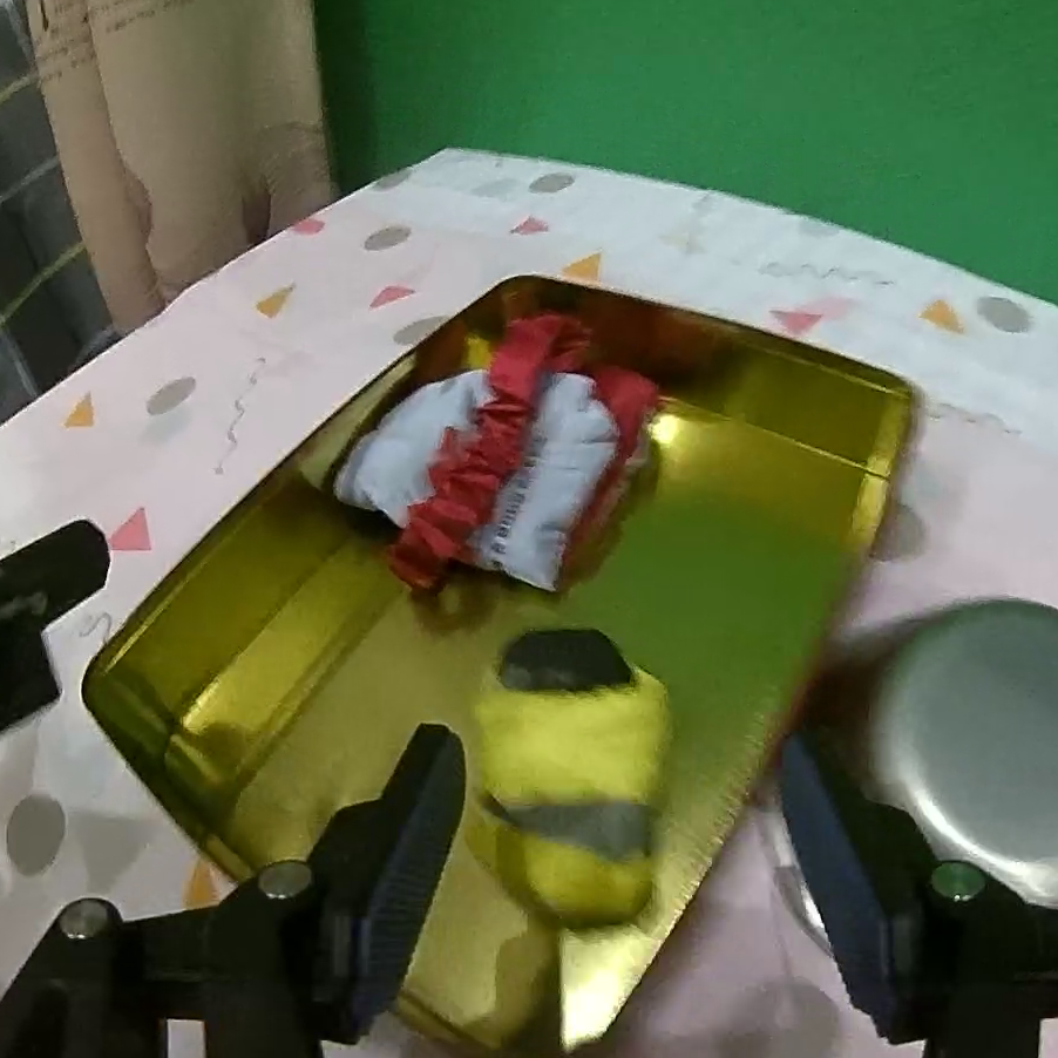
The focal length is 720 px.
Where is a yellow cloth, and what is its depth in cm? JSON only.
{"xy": [589, 750], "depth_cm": 16.8}
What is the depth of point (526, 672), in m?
0.199
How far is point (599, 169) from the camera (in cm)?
48.4
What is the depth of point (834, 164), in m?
0.382
